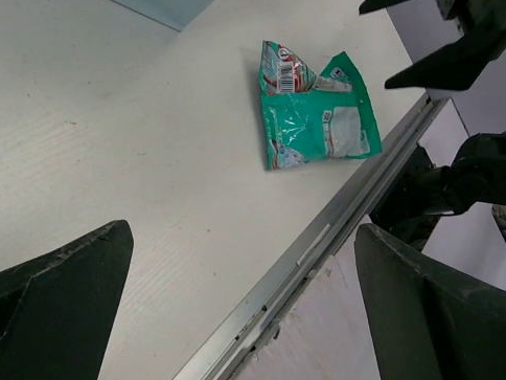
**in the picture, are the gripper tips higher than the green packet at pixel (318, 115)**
No.

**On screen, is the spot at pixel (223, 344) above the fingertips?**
No.

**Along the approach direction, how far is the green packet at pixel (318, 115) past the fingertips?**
It's 0.259 metres.

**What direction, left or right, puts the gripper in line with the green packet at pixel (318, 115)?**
right

